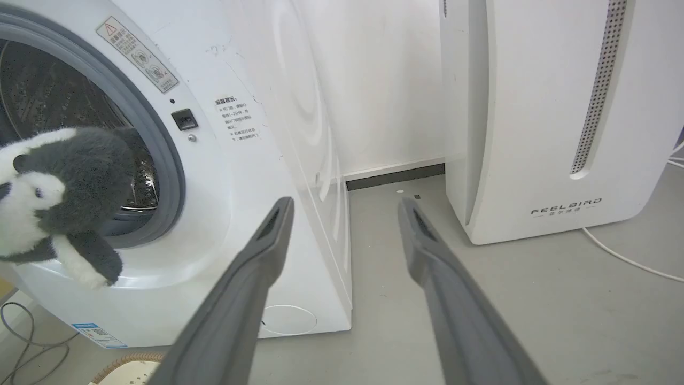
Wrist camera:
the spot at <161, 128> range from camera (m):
0.305
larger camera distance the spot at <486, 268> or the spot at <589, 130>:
spot at <486, 268>
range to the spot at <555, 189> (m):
0.509
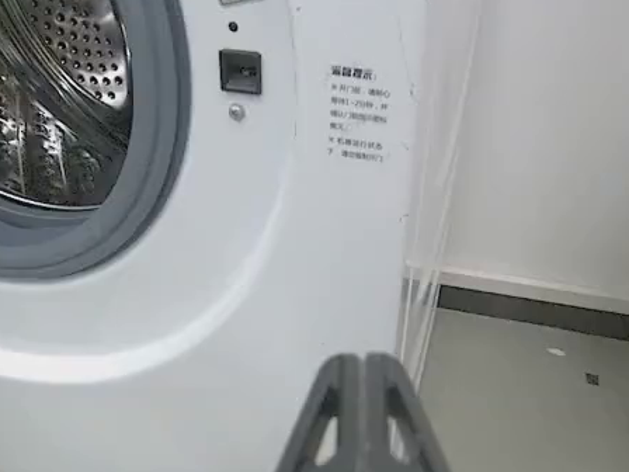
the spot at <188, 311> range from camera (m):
0.474
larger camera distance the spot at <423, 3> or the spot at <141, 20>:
spot at <141, 20>
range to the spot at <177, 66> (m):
0.396
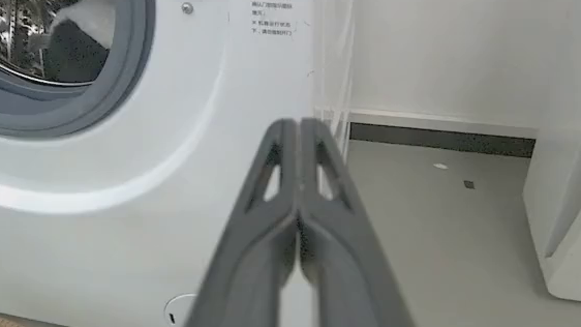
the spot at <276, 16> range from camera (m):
0.354
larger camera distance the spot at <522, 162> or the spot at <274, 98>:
spot at <522, 162>
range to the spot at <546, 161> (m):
0.730
